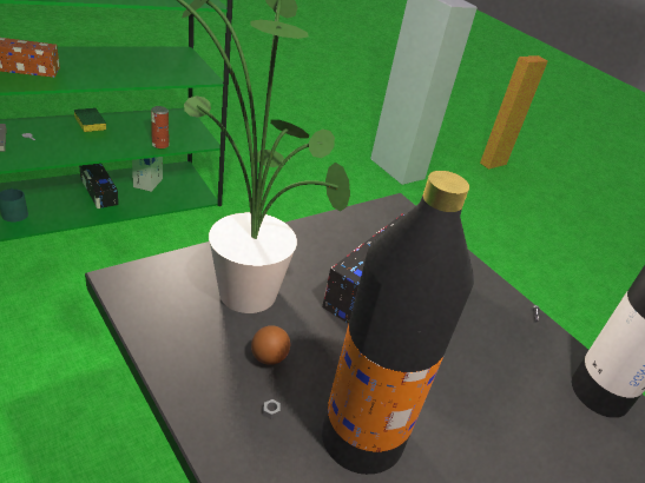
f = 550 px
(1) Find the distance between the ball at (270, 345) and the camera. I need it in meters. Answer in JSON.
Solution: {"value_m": 0.602}
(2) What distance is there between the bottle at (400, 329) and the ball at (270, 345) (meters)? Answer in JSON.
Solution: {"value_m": 0.223}
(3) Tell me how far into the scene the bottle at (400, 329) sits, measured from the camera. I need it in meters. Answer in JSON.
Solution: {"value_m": 0.416}
